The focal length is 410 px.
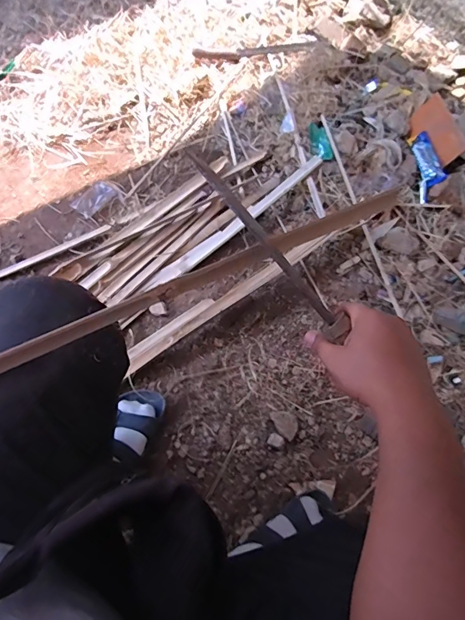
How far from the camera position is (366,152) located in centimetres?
103.9

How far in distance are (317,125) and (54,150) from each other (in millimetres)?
713

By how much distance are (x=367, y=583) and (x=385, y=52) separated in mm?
1463

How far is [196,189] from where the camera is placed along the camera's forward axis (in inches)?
39.91

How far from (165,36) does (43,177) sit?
1.911 ft

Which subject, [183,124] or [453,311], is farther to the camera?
[183,124]

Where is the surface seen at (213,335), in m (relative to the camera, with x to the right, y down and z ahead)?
(-0.041, 0.054, 0.873)

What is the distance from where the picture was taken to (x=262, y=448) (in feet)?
2.560

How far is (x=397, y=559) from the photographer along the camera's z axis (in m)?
0.284

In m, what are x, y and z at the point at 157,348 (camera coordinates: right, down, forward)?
(-0.152, 0.078, 0.824)

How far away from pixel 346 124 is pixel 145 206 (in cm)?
57.4

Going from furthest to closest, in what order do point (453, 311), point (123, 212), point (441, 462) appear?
point (123, 212)
point (453, 311)
point (441, 462)

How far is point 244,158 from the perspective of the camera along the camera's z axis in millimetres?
1082

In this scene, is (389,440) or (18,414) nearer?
(389,440)

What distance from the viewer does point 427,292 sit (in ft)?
3.060

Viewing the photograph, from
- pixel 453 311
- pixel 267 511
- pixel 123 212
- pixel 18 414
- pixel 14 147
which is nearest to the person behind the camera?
pixel 18 414

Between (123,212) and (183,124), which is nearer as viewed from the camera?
(123,212)

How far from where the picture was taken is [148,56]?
46.83 inches

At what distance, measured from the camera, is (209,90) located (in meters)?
1.151

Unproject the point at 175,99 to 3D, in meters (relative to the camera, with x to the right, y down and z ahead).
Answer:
(-0.163, -0.598, 1.151)

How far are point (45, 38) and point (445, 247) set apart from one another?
1298 mm

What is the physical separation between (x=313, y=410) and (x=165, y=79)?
3.254ft

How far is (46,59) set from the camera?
1163 mm
